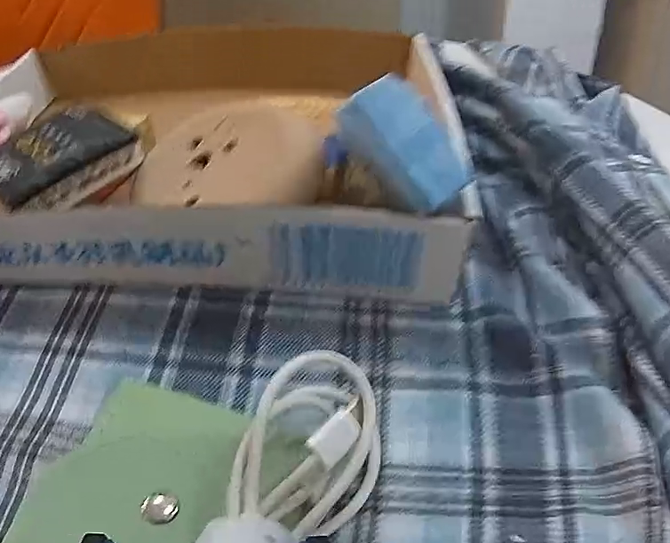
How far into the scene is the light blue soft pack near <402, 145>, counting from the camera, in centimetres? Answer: 16.0 cm.
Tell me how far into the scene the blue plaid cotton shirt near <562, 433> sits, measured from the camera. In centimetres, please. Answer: 15.9 cm.
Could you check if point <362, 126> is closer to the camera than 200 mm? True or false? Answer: True.
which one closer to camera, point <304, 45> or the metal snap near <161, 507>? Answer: The metal snap near <161, 507>.
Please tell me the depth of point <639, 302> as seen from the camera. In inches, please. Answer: 7.2 in.
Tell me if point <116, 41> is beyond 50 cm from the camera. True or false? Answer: False.
